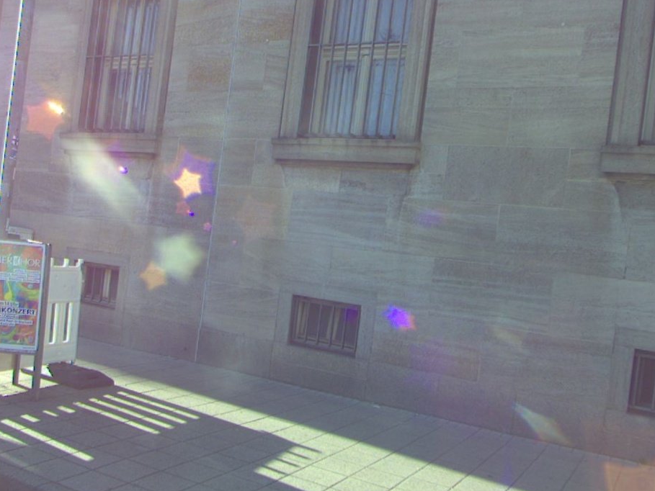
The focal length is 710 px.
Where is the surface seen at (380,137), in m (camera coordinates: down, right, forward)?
(-1.06, 0.53, 7.41)

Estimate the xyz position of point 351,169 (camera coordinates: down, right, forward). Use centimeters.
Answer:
(-77, 23, 757)

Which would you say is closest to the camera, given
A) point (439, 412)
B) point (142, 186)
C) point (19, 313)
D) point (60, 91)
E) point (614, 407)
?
point (19, 313)

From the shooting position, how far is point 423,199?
7219mm

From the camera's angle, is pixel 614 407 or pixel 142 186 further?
pixel 142 186

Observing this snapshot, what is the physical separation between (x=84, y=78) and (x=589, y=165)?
632 centimetres

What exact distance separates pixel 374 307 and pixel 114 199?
12.5ft

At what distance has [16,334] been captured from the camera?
18.3 feet

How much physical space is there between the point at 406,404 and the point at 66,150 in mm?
5554

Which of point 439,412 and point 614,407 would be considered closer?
point 614,407

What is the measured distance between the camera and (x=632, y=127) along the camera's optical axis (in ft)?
21.0

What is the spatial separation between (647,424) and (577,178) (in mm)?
2107

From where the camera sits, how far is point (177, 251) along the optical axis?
8501mm

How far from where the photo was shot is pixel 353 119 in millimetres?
7644

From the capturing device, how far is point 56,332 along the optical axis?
6635 millimetres

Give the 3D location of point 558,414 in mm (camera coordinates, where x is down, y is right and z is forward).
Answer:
(1449, 2028, 6509)

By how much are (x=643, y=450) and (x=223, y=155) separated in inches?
202

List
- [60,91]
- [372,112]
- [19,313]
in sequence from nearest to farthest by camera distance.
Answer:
[19,313], [372,112], [60,91]

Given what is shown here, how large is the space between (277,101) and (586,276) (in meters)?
3.72

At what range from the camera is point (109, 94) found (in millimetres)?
9273

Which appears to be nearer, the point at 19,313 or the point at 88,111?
the point at 19,313

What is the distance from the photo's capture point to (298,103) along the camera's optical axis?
7891mm

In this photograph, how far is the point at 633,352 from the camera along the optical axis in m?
6.30
